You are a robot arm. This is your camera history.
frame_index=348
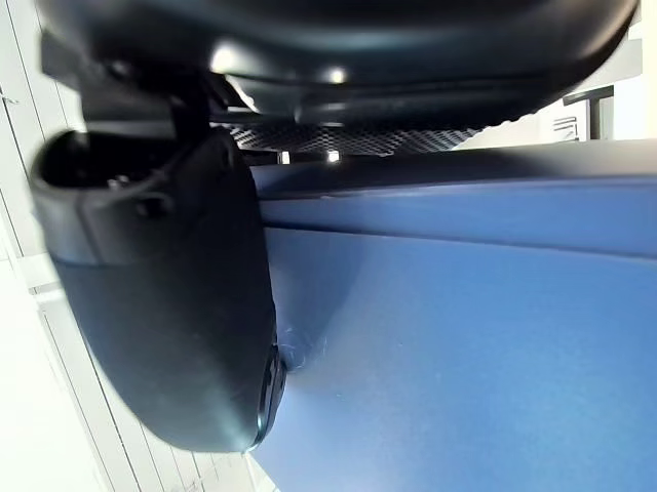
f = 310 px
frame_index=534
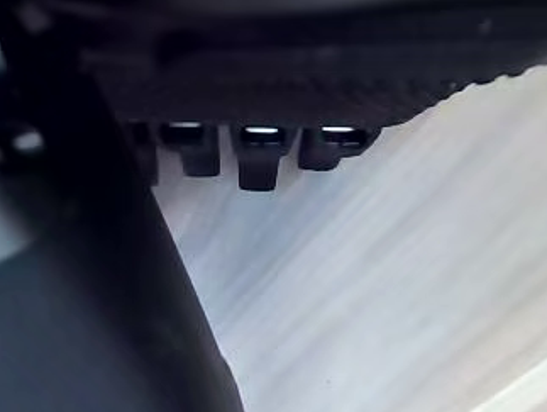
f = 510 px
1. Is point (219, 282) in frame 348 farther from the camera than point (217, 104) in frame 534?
No.
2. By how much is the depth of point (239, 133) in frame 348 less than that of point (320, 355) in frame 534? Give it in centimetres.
9.6 centimeters.
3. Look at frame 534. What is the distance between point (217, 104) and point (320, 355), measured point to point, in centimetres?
~10.8 centimeters.
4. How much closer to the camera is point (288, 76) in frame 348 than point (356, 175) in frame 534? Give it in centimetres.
12.7 centimeters.
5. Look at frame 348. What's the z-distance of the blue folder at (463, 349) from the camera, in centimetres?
~5.9 centimeters.
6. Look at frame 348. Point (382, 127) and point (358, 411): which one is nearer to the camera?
Point (382, 127).
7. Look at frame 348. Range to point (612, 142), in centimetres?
~5.7 centimeters.
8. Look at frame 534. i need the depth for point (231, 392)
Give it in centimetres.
~6.2 centimeters.
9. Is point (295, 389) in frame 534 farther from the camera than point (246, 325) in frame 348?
Yes.
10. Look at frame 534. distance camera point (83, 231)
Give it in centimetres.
~4.6 centimeters.
